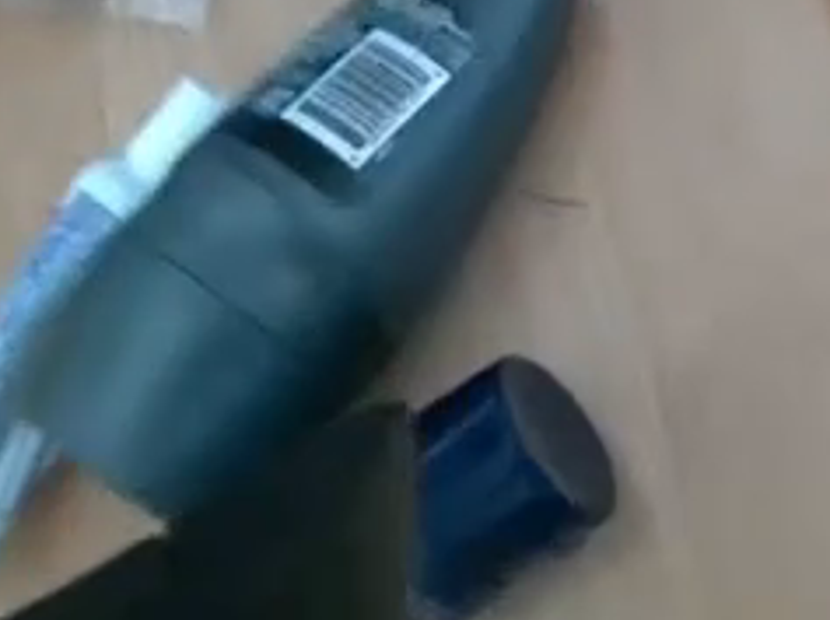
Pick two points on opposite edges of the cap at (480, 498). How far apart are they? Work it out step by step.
Actual size ≈ 2.6 cm
Endpoints: (420, 411), (525, 564)
Size in the image = sqrt((525 - 420)^2 + (564 - 411)^2) = 186 px
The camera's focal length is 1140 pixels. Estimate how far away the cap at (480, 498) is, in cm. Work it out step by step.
Depth = focal length * actual size / size in the image = 1140 * 2.6 / 186 = 15.9 cm
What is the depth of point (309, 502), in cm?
8.0
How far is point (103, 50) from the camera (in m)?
0.233
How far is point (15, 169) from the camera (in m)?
0.230
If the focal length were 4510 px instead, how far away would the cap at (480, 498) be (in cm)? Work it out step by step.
Depth = focal length * actual size / size in the image = 4510 * 2.6 / 186 = 63.0 cm
